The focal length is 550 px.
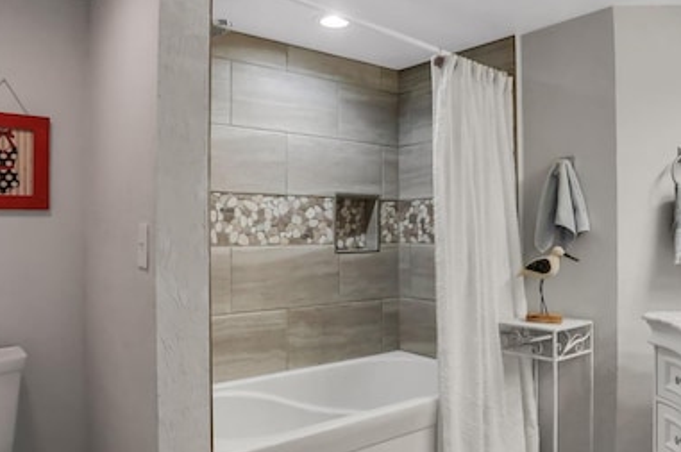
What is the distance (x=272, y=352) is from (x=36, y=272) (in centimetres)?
118

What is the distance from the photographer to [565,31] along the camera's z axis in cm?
264

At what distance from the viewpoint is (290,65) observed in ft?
10.2

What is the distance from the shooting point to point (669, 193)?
7.87ft

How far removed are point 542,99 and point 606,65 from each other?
349 millimetres

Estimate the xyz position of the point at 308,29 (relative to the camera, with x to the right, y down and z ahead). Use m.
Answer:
(-0.15, -1.00, 2.85)

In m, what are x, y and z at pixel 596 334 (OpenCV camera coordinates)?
(1.21, 0.51, 2.51)

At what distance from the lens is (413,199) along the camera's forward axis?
3.46m

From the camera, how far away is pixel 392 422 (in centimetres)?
228

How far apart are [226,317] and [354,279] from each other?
2.74 feet

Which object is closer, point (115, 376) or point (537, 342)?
point (115, 376)

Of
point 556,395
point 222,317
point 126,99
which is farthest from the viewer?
point 222,317

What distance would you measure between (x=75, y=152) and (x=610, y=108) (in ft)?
7.81

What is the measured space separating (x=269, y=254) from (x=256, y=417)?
0.84m

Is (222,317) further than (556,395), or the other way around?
(222,317)

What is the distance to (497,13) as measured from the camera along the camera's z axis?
2588mm

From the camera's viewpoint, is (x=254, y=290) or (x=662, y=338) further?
(x=254, y=290)

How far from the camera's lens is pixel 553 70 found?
106 inches

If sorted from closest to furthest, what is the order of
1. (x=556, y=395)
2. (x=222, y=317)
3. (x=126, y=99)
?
(x=126, y=99) < (x=556, y=395) < (x=222, y=317)

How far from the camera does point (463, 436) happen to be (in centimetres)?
242

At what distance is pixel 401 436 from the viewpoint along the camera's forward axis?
7.61 feet

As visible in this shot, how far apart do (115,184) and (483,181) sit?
156cm

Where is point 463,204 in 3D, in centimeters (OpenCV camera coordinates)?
(57, -10, 249)
